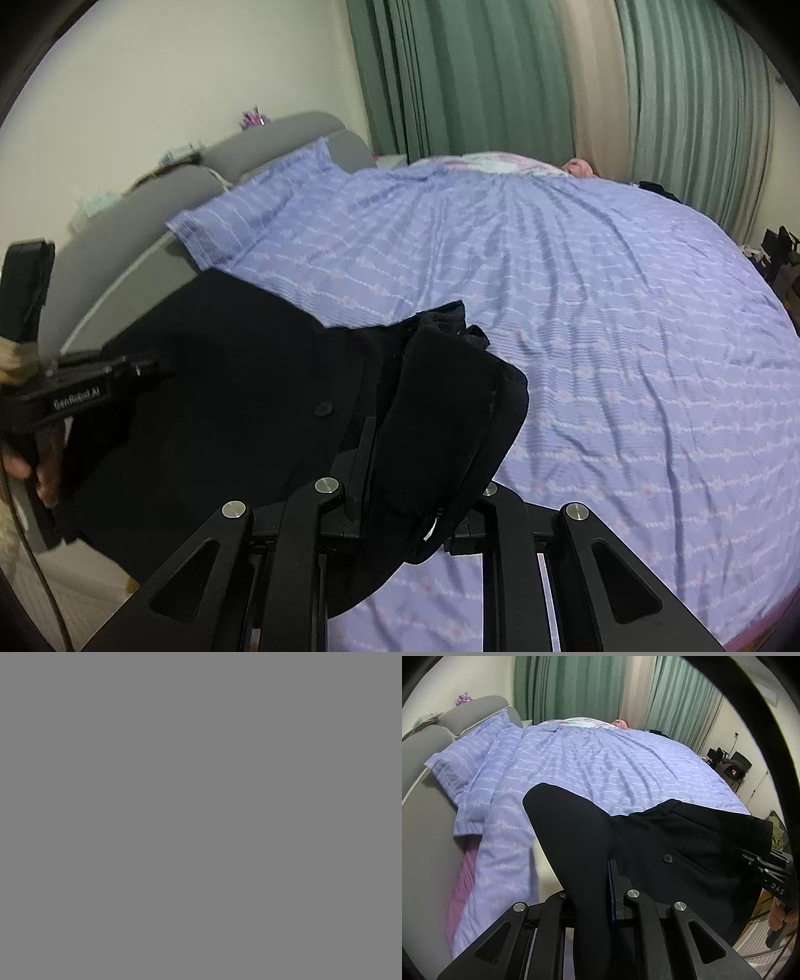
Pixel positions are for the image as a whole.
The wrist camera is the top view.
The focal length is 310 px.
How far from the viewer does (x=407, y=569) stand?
30.8cm

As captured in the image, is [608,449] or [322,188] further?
[322,188]

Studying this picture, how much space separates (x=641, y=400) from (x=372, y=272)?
553mm

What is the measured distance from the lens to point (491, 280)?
24.77 inches

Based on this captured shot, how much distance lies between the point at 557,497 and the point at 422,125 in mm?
2218

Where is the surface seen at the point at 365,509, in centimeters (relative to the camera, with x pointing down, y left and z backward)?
(4.2, 1.0, -7.0)

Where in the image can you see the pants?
(241, 401)

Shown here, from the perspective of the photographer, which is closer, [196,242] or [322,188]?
[196,242]

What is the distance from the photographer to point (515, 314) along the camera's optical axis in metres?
0.551

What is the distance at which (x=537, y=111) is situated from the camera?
4.865ft

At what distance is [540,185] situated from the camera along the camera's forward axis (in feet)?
3.490

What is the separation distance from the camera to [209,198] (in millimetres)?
666

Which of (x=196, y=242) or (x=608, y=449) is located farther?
(x=196, y=242)

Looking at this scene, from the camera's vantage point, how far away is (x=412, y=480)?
0.214 ft

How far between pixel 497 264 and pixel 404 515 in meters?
0.671

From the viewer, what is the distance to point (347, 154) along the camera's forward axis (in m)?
1.163

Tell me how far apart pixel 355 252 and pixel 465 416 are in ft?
2.050

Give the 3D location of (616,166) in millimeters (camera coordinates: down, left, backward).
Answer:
(-1236, -1480, -1533)
